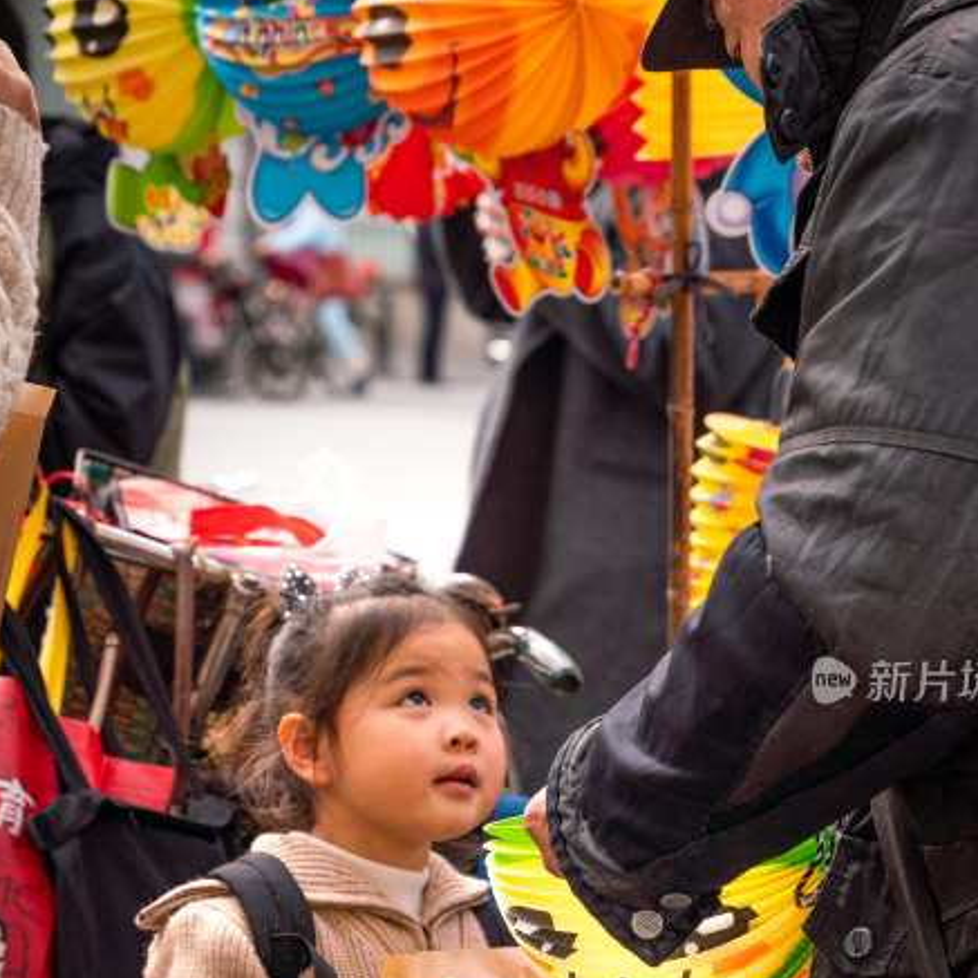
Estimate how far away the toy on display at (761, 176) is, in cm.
370.9
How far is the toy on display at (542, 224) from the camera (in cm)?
412.5
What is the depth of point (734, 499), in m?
3.57
